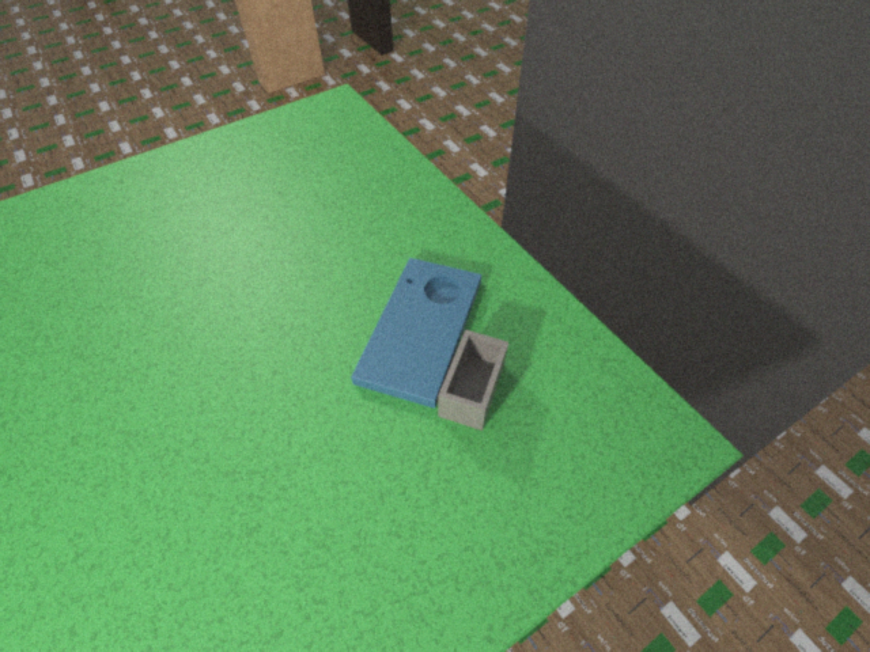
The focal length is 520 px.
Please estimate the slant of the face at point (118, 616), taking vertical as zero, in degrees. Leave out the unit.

90

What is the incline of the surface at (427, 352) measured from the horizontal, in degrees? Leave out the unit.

0

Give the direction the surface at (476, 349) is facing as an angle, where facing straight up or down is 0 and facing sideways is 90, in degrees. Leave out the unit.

90

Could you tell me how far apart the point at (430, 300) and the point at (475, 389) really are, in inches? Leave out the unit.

4

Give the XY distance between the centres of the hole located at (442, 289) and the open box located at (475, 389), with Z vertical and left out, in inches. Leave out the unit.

4

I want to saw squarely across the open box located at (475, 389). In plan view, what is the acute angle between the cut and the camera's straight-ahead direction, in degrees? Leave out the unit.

70

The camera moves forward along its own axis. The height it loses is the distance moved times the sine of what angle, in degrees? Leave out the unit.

54

